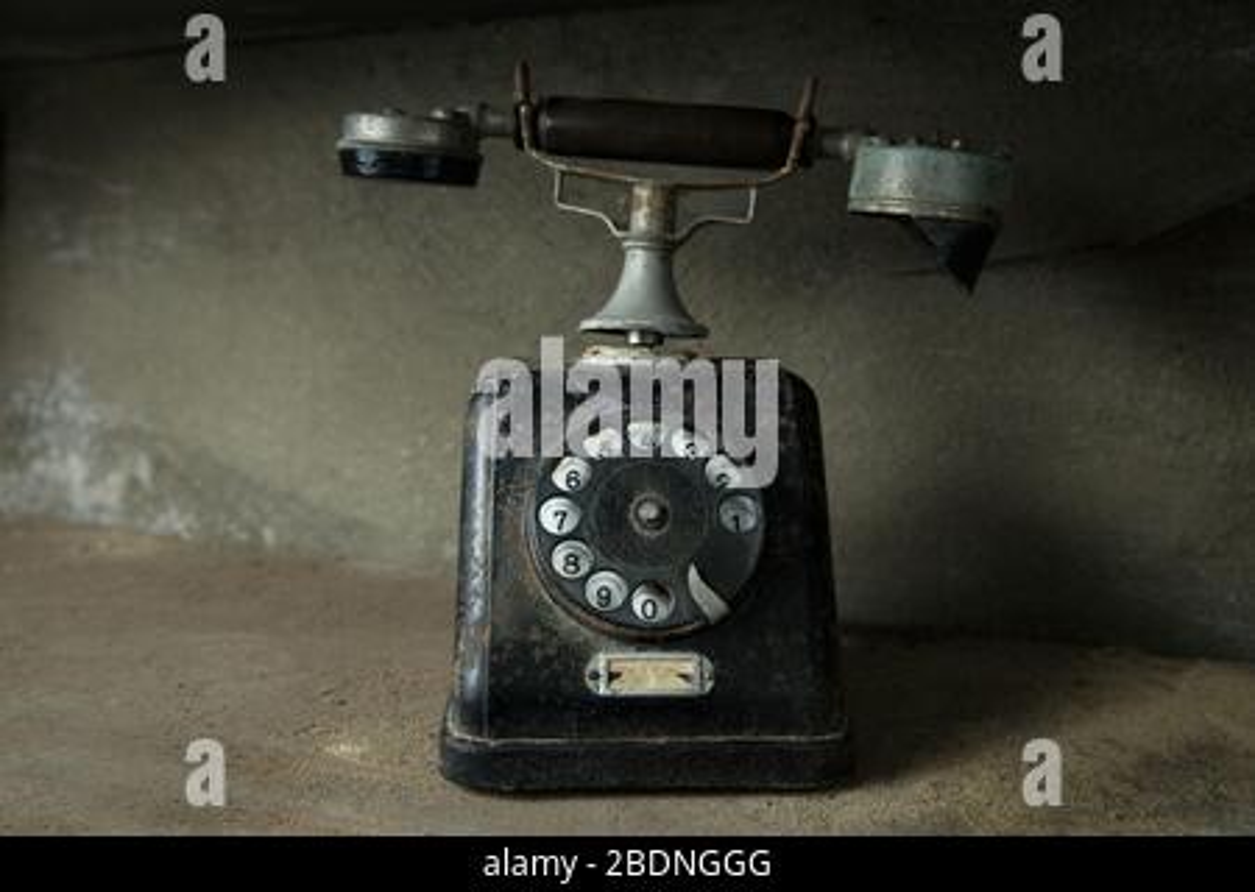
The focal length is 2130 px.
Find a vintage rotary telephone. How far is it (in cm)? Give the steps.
Position in the image: (656, 511)
Edges: (623, 784), (695, 110)
Apparent size = sqrt((695 - 623)^2 + (784 - 110)^2) = 678 px
Actual size ≈ 24.5 cm
Depth = focal length * actual size / apparent size = 2130 * 24.5 / 678 = 77.0 cm
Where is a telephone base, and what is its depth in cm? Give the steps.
Position in the image: (645, 762)
Edges: (442, 762), (852, 762)
Apparent size = 852 - 442 = 410 px
Actual size ≈ 14.4 cm
Depth = focal length * actual size / apparent size = 2130 * 14.4 / 410 = 74.8 cm
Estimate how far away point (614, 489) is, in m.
0.776
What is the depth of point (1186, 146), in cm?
94.3
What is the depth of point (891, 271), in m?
1.007
